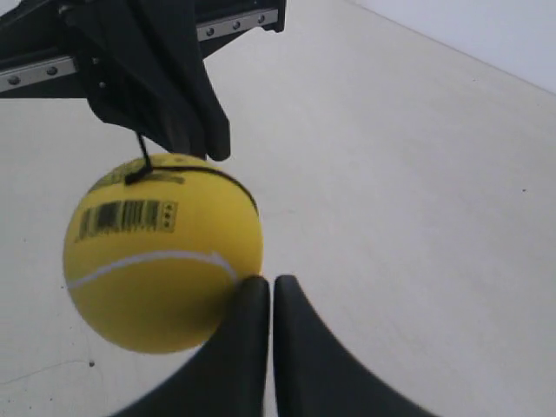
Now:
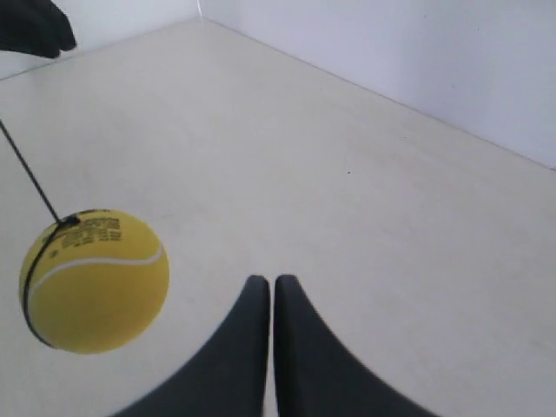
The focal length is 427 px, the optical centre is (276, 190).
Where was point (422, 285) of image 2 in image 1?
out of view
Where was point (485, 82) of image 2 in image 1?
out of view
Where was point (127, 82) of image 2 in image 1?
[243, 55]
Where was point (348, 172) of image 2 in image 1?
[521, 186]
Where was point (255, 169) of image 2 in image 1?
[395, 168]
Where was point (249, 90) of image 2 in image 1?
[381, 73]
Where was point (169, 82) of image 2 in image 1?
[288, 58]
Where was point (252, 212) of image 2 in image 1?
[394, 220]
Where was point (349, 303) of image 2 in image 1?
[543, 370]
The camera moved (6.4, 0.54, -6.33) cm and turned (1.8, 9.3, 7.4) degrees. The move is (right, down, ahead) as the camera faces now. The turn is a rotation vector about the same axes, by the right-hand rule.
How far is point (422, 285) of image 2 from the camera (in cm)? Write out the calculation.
Same point in image 1: out of view, so can't triangulate
Estimated depth ~ 32.0 cm
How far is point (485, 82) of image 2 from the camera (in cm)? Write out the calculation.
Same point in image 1: out of view, so can't triangulate
Estimated depth ~ 42.3 cm
